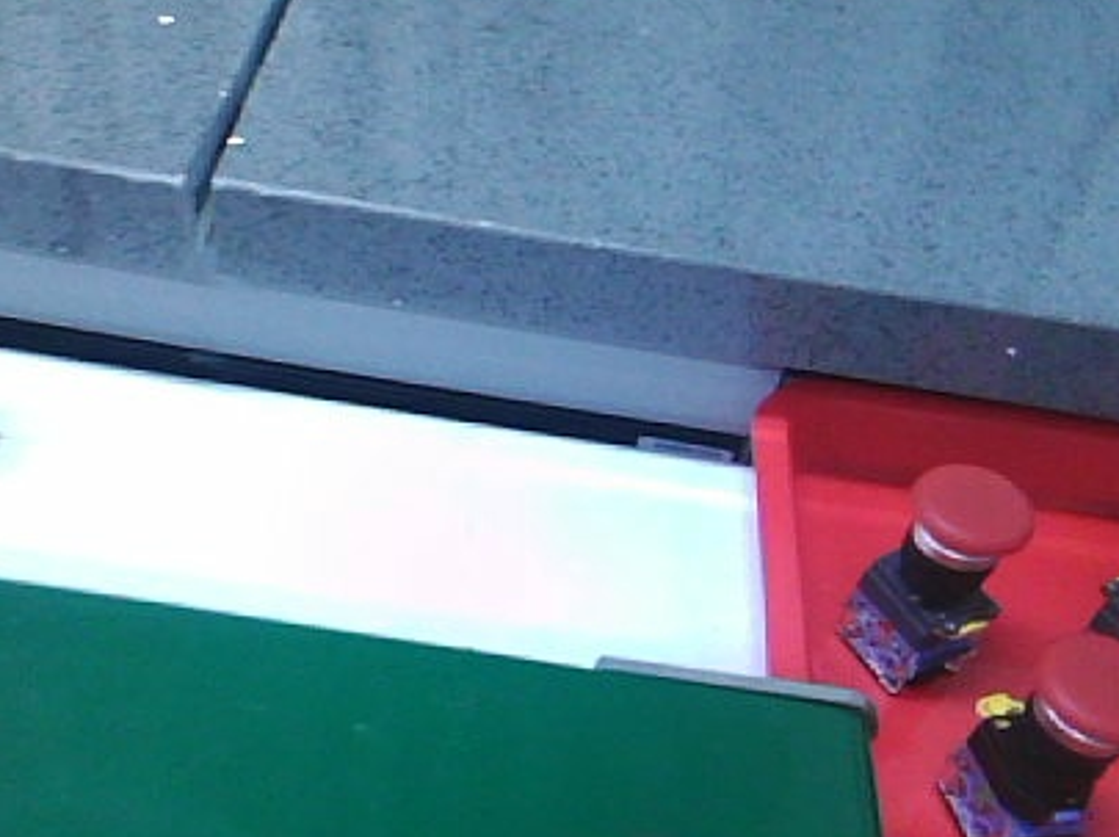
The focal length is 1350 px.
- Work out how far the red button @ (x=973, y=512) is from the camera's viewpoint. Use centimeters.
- 42.3 centimeters
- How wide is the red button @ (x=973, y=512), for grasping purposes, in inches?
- 1.4 inches
